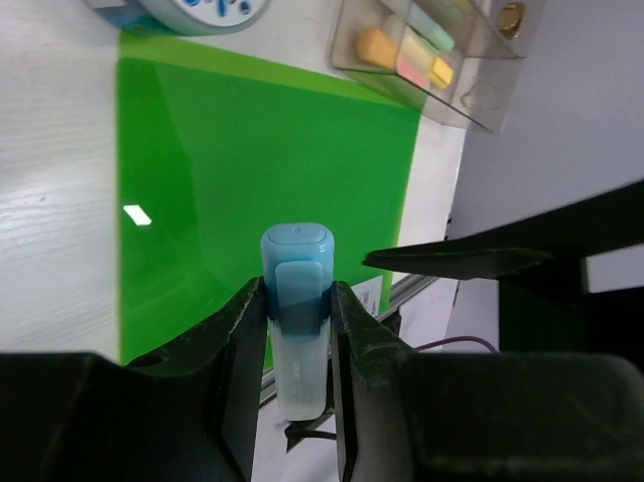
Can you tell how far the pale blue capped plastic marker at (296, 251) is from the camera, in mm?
roughly 122 mm
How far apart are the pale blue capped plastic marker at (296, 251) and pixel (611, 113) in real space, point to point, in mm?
roughly 526 mm
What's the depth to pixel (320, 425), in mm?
roughly 507 mm
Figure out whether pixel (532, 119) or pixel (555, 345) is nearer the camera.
pixel (555, 345)
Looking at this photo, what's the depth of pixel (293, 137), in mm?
roughly 300 mm
